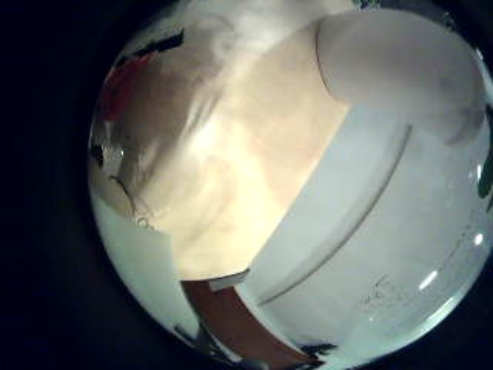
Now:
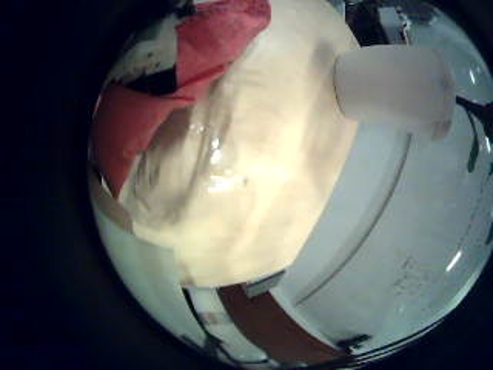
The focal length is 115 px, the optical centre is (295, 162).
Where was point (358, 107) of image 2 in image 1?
[348, 71]
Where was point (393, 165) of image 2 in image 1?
[380, 175]
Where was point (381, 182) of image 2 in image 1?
[363, 191]
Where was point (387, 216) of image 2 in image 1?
[365, 229]
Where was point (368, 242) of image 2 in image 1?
[340, 254]
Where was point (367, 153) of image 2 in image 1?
[353, 157]
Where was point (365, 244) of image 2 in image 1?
[337, 255]
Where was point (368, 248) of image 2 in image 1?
[340, 261]
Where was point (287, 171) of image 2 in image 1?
[211, 153]
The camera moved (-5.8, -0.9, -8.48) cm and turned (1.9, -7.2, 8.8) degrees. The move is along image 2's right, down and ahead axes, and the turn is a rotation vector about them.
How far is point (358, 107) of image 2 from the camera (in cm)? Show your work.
In image 1: (348, 71)
Lens distortion: too large to triangulate
Estimated depth ≈ 18.4 cm
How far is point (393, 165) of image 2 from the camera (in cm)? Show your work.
In image 1: (380, 175)
Lens distortion: too large to triangulate
Estimated depth ≈ 54.3 cm
